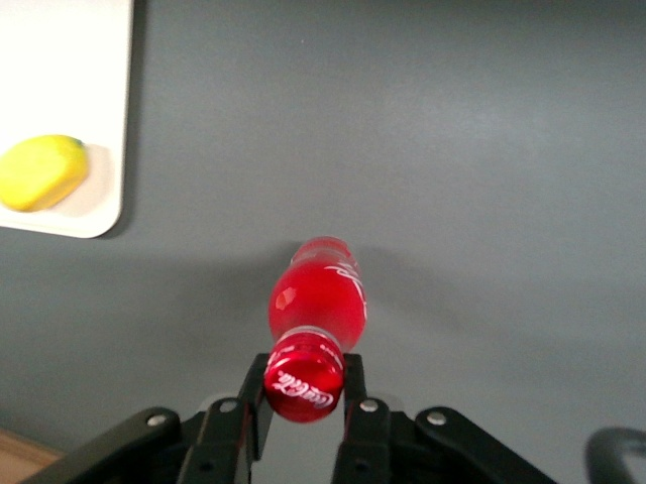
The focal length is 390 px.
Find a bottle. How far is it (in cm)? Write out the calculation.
Position in the image: (317, 301)
Edge pixels: (269, 326), (361, 331)
Span in the image = sqrt((361 - 269)**2 + (331 - 326)**2) = 92 px
Actual span ~ 4.5 cm
Depth = focal length * actual span / span in the image = 390 * 4.5 / 92 = 19.1 cm
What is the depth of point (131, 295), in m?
0.385
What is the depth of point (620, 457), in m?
0.406
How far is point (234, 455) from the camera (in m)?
0.091
